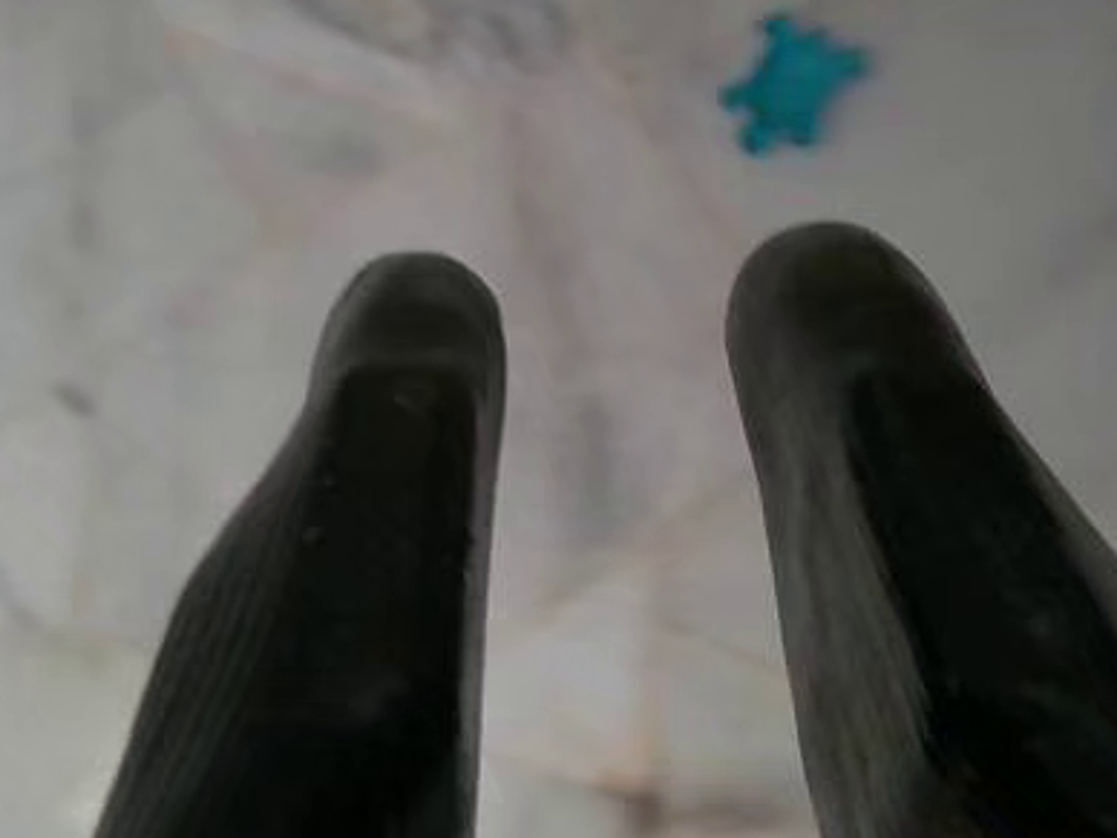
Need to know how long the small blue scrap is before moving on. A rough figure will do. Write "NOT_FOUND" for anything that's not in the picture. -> 10 cm
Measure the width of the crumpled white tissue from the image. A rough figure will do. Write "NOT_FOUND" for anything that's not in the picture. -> NOT_FOUND
